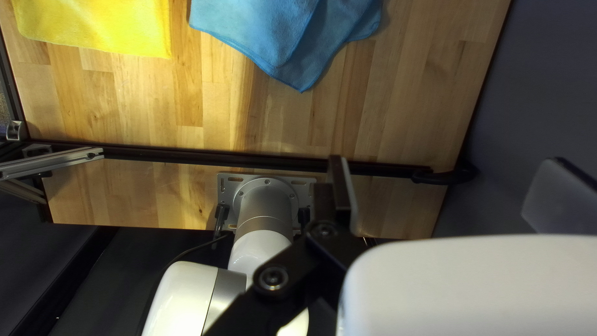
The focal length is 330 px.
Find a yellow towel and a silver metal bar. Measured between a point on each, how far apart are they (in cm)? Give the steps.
Yellow towel: at (115, 26), depth ≈ 48.9 cm
Silver metal bar: at (23, 167), depth ≈ 47.9 cm
Difference in the image plane ≈ 24.6 cm
Depth difference = 48.9 - 47.9 = 1.0 cm
Distance = √(difference in the image plane² + depth difference²) = √(24.6² + 1.0²) = 24.6 cm
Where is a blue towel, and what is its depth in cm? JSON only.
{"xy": [289, 34], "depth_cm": 49.3}
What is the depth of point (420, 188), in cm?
65.0
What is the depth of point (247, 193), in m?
0.572
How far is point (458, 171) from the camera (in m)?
0.589
